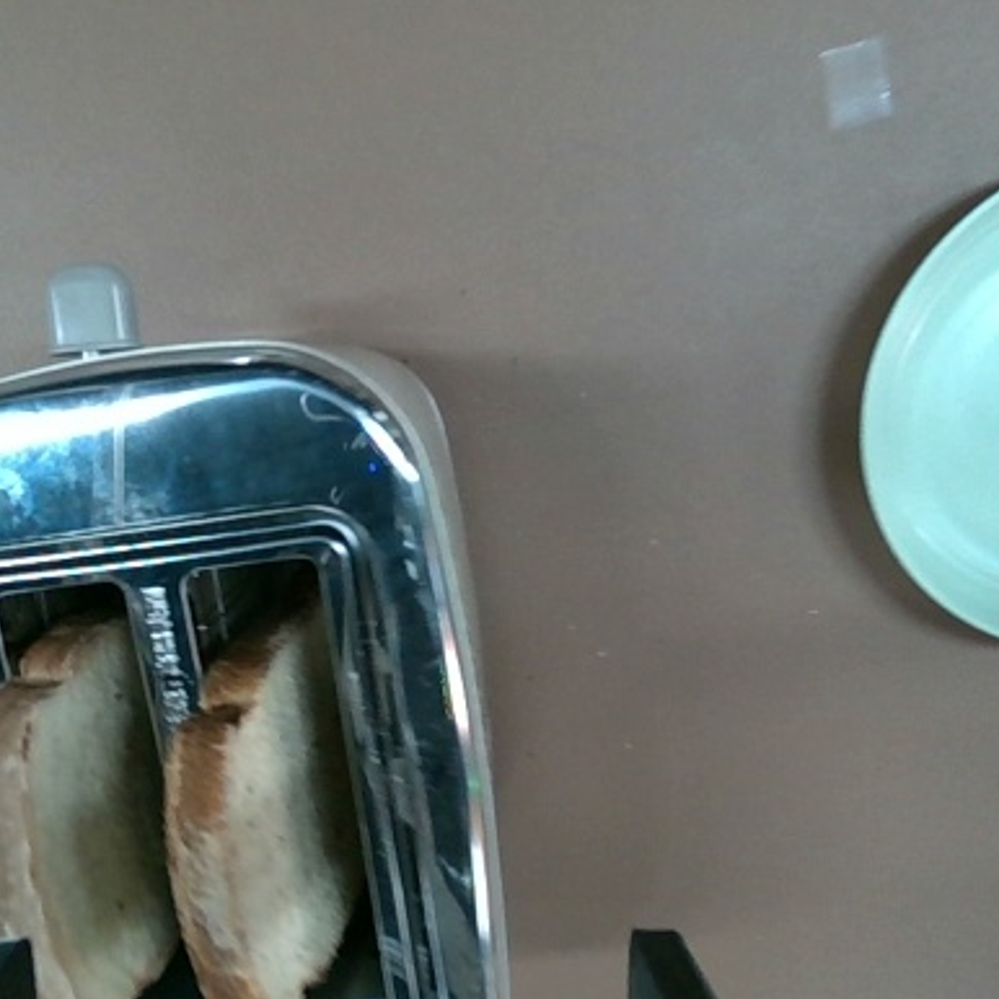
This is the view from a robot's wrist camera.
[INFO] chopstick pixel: Not visible
